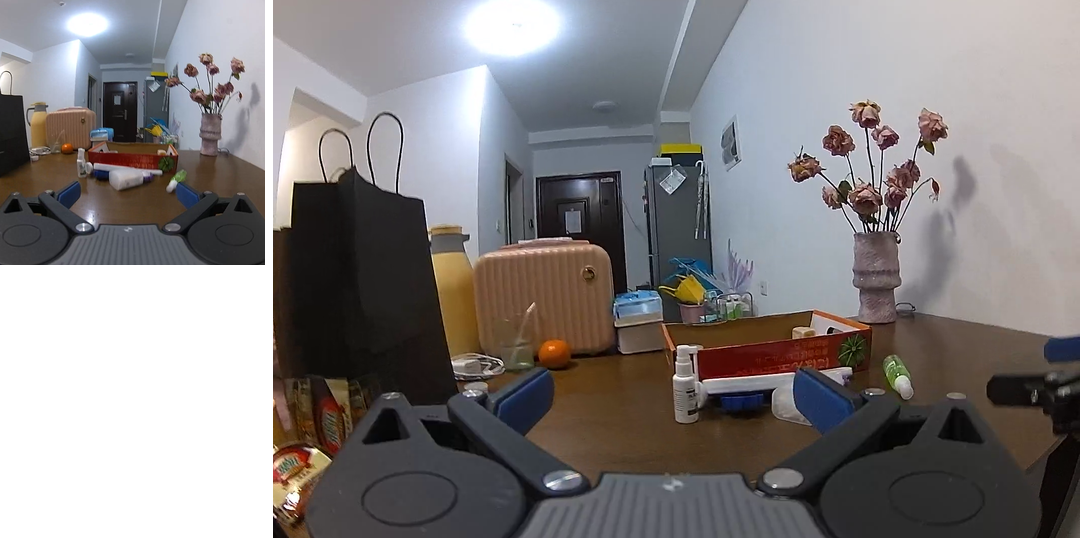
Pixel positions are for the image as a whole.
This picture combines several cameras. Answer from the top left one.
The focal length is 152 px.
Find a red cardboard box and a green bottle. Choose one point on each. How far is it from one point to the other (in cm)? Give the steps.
Red cardboard box: pixel (133, 160), depth ≈ 52.6 cm
Green bottle: pixel (178, 177), depth ≈ 41.7 cm
Gap across the image ≈ 13.7 cm
Depth gap = 52.6 - 41.7 = 10.9 cm
Straight-line distance = √(gap across the image² + depth gap²) = √(13.7² + 10.9²) = 17.5 cm
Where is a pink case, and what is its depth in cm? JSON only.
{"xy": [71, 128], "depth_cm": 80.3}
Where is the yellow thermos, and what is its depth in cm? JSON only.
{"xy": [39, 124], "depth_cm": 80.9}
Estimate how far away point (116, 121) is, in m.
5.02
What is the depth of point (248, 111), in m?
0.62
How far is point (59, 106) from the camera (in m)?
2.84
